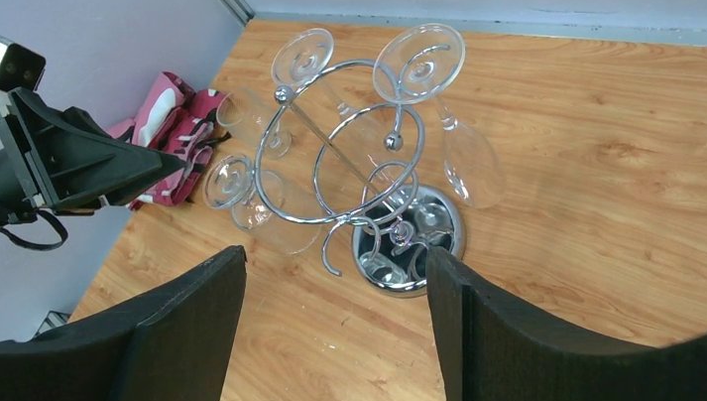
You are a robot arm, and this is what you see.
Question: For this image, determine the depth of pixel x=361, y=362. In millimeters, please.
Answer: 506 mm.

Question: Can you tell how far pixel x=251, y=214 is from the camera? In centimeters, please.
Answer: 39.7 cm.

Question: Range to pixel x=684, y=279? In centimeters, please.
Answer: 40.2 cm.

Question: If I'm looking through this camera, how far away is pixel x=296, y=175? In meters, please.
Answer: 0.672 m.

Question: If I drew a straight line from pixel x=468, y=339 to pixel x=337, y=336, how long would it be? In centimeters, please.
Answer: 46.3 cm.

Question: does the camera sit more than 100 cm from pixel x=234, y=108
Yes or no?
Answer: No.

